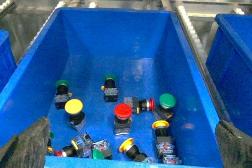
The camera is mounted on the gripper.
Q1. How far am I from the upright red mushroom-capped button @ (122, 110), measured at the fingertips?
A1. 0.339 m

